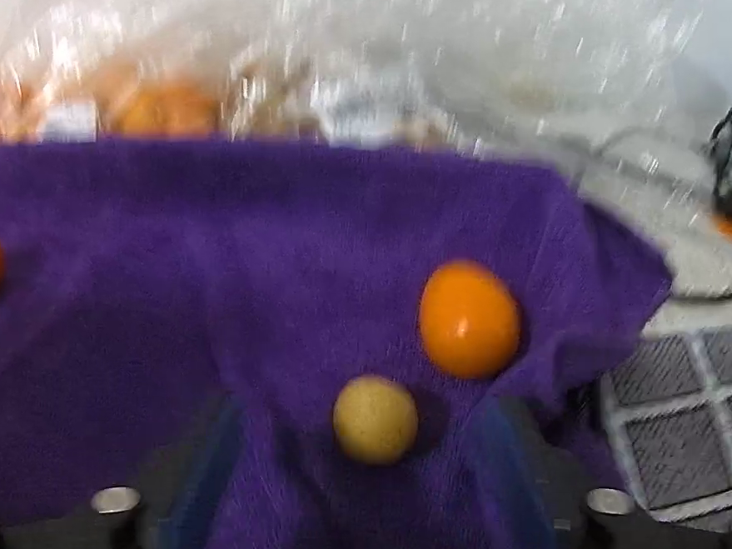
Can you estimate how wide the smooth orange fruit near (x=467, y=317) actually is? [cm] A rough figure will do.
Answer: 3 cm
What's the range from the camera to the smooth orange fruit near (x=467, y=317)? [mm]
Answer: 153 mm
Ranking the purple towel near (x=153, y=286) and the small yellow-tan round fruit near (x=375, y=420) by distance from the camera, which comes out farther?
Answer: the purple towel
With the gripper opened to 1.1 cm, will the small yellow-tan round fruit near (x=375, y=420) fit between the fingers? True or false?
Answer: false
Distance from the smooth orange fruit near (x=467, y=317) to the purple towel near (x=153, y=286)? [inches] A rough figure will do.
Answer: 5 in
